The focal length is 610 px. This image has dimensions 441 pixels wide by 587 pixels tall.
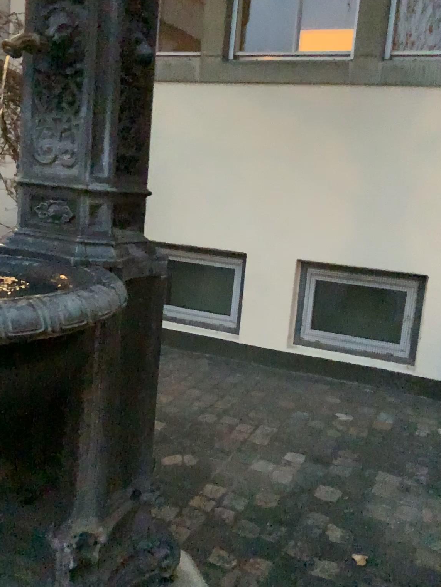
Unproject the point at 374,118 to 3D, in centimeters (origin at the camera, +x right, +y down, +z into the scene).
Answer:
(87, -100, 346)

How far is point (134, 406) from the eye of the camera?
1560mm

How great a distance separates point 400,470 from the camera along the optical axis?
8.61ft

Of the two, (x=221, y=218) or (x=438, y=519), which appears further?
(x=221, y=218)

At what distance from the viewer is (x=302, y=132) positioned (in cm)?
363

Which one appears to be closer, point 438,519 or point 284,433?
point 438,519

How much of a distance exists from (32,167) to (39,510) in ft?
2.66

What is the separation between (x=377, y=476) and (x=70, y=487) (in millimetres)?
1544

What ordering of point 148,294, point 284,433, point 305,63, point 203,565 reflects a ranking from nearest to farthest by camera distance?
point 148,294 → point 203,565 → point 284,433 → point 305,63

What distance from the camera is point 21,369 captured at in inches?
38.2

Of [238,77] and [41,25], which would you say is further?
[238,77]

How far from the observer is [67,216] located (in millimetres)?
1380

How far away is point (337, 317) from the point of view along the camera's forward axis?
12.5ft

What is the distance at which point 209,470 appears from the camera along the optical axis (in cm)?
253

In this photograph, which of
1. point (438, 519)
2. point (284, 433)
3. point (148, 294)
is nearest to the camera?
point (148, 294)

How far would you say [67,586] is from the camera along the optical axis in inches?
55.8

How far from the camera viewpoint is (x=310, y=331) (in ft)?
12.6

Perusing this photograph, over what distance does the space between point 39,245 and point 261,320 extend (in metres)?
2.62

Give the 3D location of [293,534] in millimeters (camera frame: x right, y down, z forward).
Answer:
(252, 831, 2129)

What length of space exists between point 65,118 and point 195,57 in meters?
2.75

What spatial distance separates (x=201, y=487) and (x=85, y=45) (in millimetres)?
1698

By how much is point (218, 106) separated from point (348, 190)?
973 mm

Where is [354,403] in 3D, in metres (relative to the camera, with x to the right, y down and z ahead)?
(0.72, 0.60, 3.31)
